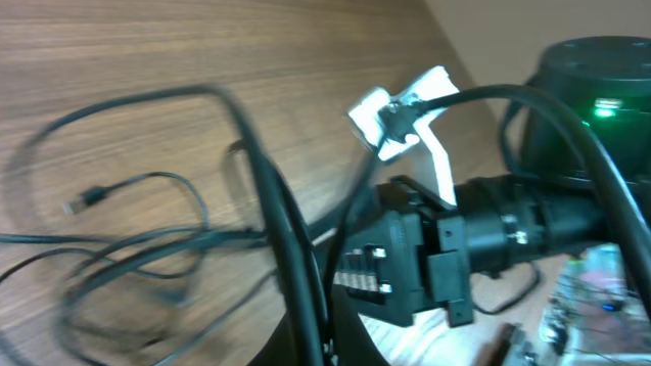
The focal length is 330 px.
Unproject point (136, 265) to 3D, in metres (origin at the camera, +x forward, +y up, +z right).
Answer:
(0.279, -0.070, -0.160)

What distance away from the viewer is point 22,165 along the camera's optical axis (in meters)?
0.26

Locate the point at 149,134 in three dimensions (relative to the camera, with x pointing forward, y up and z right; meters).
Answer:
(0.326, 0.048, -0.174)

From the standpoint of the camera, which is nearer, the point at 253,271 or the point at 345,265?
the point at 345,265

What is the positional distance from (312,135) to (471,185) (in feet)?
0.89

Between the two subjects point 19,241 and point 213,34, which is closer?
point 19,241

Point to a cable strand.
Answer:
(268, 194)

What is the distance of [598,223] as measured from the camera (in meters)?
0.18

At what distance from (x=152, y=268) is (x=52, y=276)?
68 millimetres

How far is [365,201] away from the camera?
220 mm

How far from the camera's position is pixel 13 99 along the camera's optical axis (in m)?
0.28

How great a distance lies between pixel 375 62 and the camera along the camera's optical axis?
1.953 ft

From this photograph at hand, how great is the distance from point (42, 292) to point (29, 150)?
11.5 cm

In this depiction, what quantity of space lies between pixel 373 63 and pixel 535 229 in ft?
1.54

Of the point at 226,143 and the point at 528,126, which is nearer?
the point at 528,126

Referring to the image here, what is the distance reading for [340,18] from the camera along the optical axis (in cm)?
58.6

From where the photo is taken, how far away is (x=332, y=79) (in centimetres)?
51.3

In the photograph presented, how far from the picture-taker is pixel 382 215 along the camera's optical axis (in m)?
0.17
